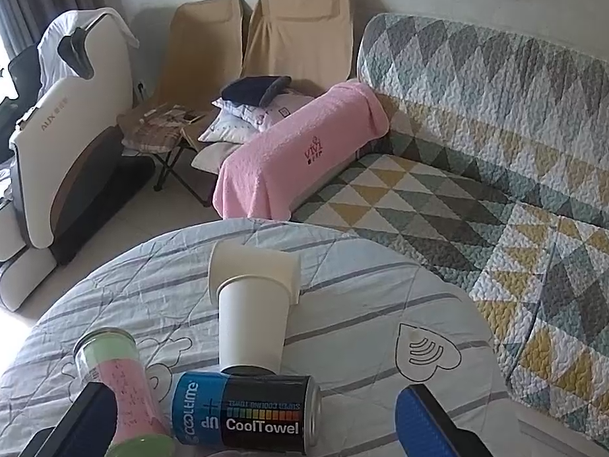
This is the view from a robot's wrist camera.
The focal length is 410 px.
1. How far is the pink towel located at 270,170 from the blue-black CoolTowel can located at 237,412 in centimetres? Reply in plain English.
About 76.1 cm.
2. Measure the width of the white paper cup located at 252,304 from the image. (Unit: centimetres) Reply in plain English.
Probably around 6.0 cm.
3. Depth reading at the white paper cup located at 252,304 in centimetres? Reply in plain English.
Its depth is about 36.1 cm.
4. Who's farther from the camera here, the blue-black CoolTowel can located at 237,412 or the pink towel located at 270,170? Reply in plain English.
The pink towel is farther.
